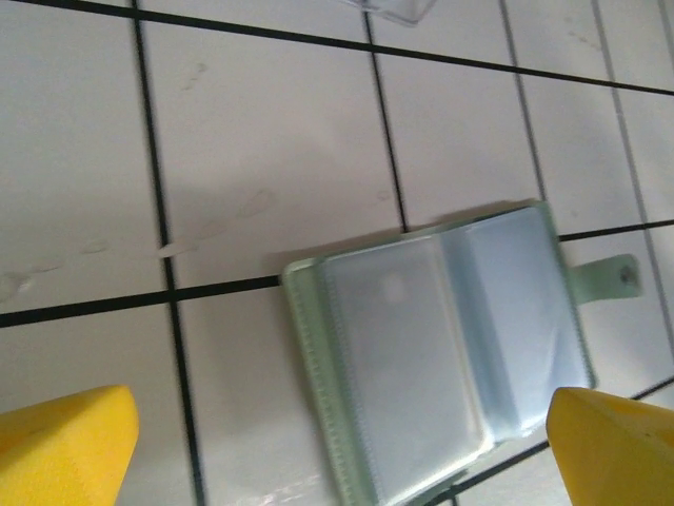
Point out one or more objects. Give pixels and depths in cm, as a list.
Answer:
- white tiled table (263, 137): 16.0 cm
- card holder (443, 358): 17.1 cm

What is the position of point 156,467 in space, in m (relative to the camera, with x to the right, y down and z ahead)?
(-0.055, 0.066, 0.128)

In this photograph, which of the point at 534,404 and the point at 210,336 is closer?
the point at 210,336

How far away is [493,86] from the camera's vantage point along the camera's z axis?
22.6 cm

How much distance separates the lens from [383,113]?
189 millimetres

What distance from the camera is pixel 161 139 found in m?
0.14

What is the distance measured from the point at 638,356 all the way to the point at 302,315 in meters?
0.22

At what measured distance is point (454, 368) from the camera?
0.567 ft

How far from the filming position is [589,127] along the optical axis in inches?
10.38

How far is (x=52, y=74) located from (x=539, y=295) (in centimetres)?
21.6

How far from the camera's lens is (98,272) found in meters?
0.13

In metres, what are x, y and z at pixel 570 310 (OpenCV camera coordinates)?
(0.120, 0.028, 0.210)

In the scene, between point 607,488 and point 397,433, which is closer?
point 607,488

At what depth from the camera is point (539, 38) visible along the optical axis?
253 mm

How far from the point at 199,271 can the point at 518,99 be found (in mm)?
200

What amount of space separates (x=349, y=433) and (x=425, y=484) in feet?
0.12

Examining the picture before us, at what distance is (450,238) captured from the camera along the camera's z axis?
18.2cm

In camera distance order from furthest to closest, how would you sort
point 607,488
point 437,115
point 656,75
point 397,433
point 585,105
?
1. point 656,75
2. point 585,105
3. point 437,115
4. point 397,433
5. point 607,488
